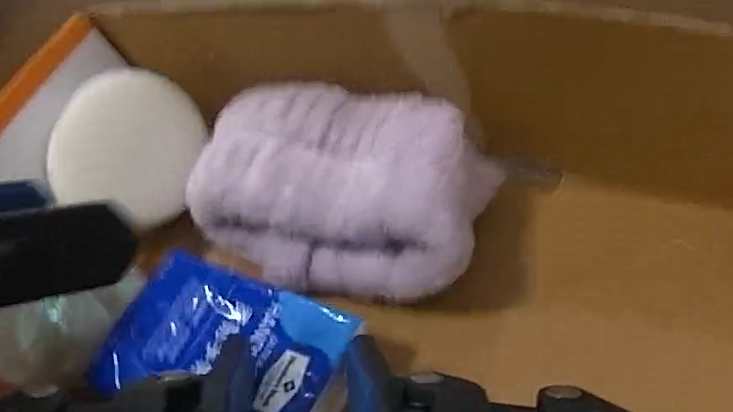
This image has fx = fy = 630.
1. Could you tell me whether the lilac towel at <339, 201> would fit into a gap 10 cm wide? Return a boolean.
true
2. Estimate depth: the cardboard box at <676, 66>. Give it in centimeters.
15.7 cm
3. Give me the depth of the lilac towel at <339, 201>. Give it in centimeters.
18.6 cm
